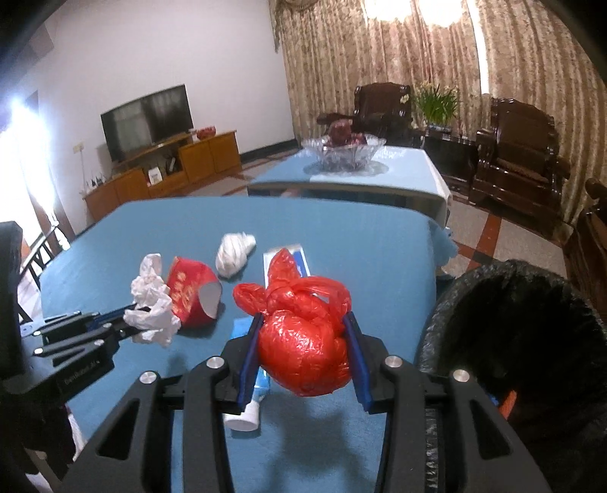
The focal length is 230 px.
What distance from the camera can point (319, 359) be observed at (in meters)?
0.091

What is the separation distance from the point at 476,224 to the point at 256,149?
325.7 centimetres

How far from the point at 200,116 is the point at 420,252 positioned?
11.007ft

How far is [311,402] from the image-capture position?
0.576 feet

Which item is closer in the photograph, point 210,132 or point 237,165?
point 210,132

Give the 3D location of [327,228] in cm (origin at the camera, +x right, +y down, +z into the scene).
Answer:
(4.2, -5.3, 40.6)

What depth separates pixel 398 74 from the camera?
1.890m

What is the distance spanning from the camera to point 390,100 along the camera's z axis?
2056 mm

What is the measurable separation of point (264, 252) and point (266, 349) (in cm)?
28.1

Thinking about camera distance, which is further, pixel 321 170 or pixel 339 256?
pixel 321 170

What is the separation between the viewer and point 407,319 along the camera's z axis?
0.232 meters

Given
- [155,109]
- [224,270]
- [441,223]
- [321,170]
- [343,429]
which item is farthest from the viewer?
[155,109]

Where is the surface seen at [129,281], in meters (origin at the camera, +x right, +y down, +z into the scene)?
(-0.332, 0.044, 0.355)

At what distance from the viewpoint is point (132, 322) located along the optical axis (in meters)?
0.142

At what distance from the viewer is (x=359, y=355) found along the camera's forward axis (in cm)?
8.1

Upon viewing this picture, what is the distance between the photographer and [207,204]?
597 mm

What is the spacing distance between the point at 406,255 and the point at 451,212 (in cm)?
144.5

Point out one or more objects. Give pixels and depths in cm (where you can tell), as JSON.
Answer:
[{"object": "black-lined round bin", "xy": [531, 322]}, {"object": "flat black television", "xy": [146, 118], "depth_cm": 192.1}, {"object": "red printed paper cup", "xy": [192, 296], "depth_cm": 24.5}, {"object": "clear glass fruit bowl", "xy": [343, 152]}]
